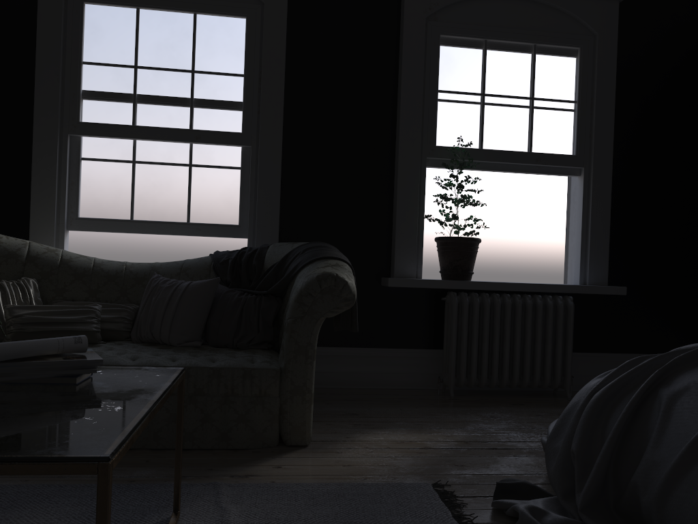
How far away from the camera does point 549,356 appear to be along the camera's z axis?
478cm

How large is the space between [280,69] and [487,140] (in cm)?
177

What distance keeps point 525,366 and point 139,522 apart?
3354mm

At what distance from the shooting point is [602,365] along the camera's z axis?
17.2 feet

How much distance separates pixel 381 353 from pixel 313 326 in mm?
1835

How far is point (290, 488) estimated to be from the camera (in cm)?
260

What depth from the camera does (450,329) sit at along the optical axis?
4773 mm

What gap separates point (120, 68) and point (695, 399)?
14.3ft

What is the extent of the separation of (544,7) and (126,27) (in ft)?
11.1

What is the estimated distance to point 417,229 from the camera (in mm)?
4932

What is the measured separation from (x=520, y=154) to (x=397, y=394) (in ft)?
7.27

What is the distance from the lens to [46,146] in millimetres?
4504

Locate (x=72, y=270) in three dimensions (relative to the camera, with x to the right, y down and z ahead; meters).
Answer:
(-1.84, -0.02, 4.03)

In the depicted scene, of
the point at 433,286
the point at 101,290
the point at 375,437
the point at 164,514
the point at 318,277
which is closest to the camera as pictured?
the point at 164,514

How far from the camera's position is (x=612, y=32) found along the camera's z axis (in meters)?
5.09

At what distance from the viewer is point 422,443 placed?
11.1ft

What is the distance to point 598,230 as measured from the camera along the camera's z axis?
200 inches

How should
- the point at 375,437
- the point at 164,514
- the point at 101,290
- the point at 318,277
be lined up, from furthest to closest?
the point at 101,290 > the point at 375,437 > the point at 318,277 > the point at 164,514

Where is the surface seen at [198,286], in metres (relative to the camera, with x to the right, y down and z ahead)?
(-0.94, 0.08, 3.78)

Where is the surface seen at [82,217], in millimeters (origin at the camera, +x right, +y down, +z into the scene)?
(-2052, -436, 4646)

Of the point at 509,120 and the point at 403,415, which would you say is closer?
the point at 403,415

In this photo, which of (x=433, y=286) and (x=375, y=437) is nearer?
(x=375, y=437)
